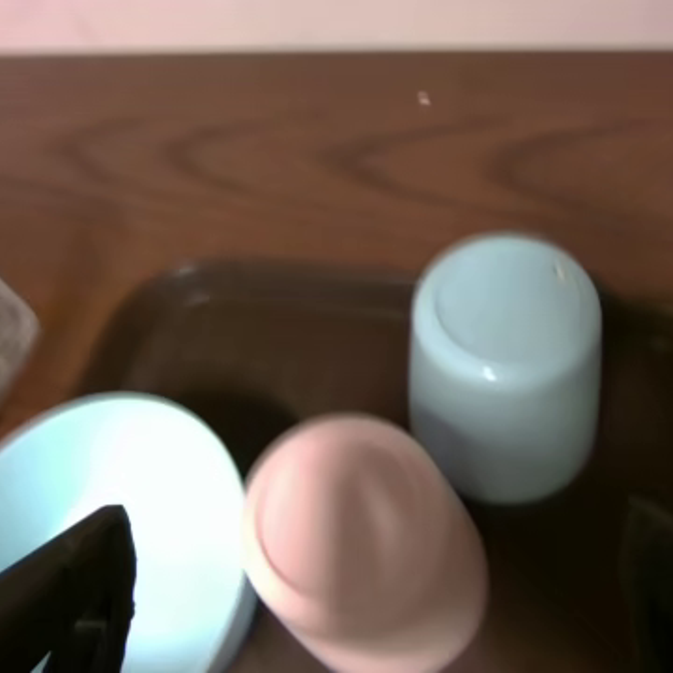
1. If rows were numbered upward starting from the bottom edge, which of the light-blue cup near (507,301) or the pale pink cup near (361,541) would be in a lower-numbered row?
the pale pink cup
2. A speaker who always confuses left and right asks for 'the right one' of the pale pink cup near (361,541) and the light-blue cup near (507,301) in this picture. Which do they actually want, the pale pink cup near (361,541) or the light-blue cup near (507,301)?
the pale pink cup
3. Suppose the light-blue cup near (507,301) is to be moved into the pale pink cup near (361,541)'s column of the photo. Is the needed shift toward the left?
yes
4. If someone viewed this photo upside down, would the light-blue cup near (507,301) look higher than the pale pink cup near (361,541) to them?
no
